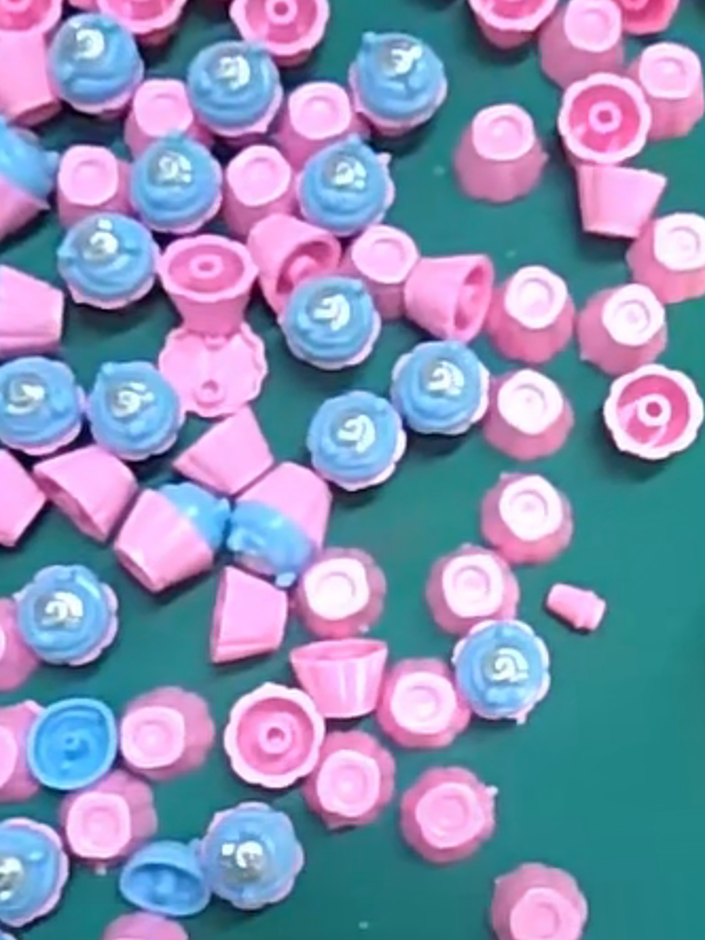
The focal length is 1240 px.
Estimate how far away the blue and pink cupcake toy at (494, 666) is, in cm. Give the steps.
Edges: (500, 619), (500, 723)
Actual span ≈ 2.2 cm
Span in the image = 723 − 619 = 104 px
Distance = focal length × actual span / span in the image = 1240 × 2.2 / 104 = 26.2 cm
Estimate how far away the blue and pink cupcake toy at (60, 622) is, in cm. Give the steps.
Edges: (15, 616), (119, 616)
Actual span ≈ 2.2 cm
Span in the image = 119 − 15 = 104 px
Distance = focal length × actual span / span in the image = 1240 × 2.2 / 104 = 26.2 cm
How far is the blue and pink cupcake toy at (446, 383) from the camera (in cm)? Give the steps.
Edges: (390, 389), (490, 389)
Actual span ≈ 2.2 cm
Span in the image = 490 − 390 = 100 px
Distance = focal length × actual span / span in the image = 1240 × 2.2 / 100 = 27.3 cm
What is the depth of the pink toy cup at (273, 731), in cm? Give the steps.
Edges: (273, 683), (273, 792)
Actual span ≈ 2.4 cm
Span in the image = 792 − 683 = 109 px
Distance = focal length × actual span / span in the image = 1240 × 2.4 / 109 = 27.3 cm
